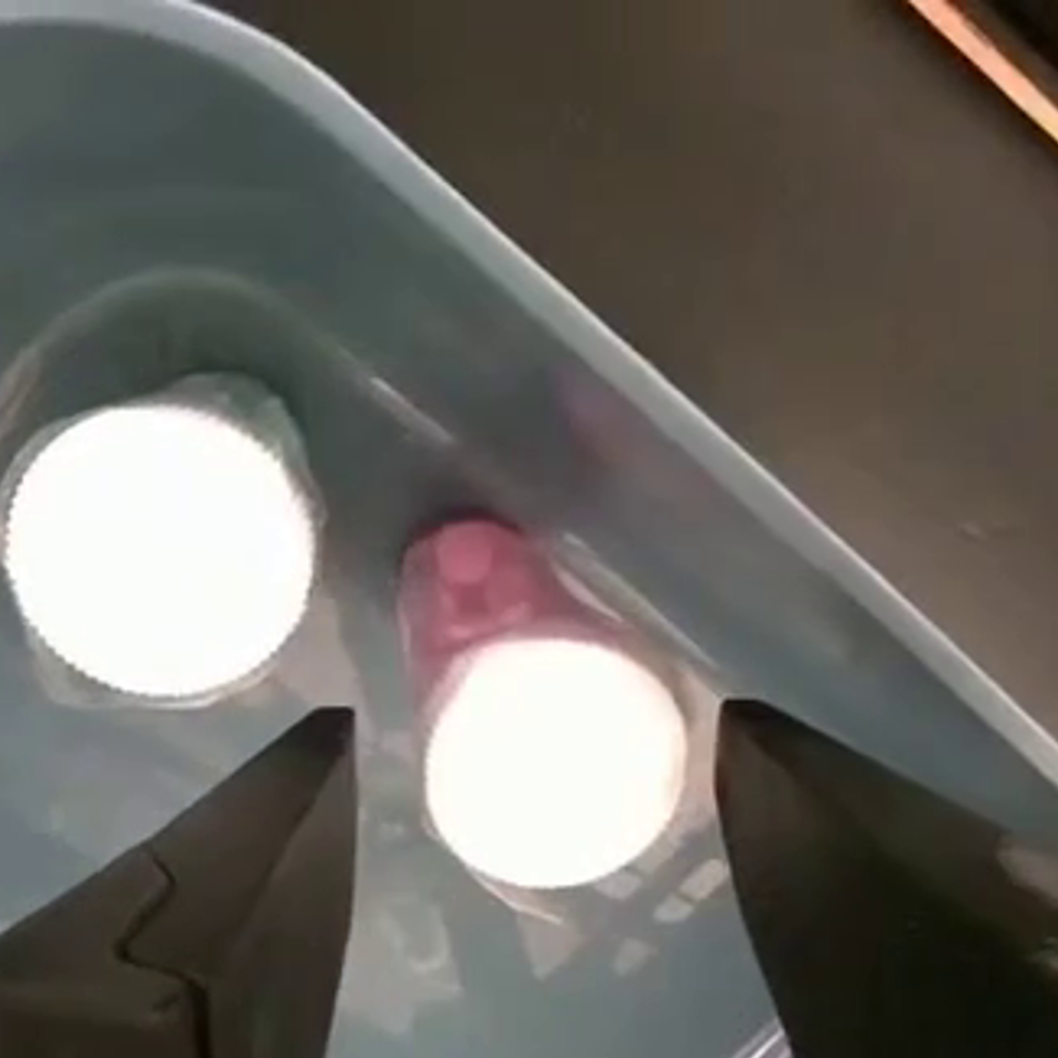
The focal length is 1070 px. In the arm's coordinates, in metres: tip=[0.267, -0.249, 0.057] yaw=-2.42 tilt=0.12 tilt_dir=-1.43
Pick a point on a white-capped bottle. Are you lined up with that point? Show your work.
White-capped bottle: at (555, 756)
Spot straight below the gripper: (559, 763)
Error right in the image ≈ 0.000 m
Error up in the image ≈ 0.001 m
Image right, in the arm's axes = (cos(yaw), sin(yaw)) = (cos(-2.42), sin(-2.42)) = (-0.751, -0.661)
Image up, in the arm's axes = (-sin(yaw), cos(yaw)) = (0.661, -0.751)
Move = error right × image right + error up × image up = 0.000 × (-0.751, -0.661) + 0.001 × (0.661, -0.751) = (0.001, -0.001) m
Goal = tip + move = (0.267, -0.249) + (0.001, -0.001) = (0.268, -0.250) m
Distance to move = √(0.001² + (-0.001)²) = 0.001 m
Lined up (within 0.02 m)? 0.001 < 0.02, so yes
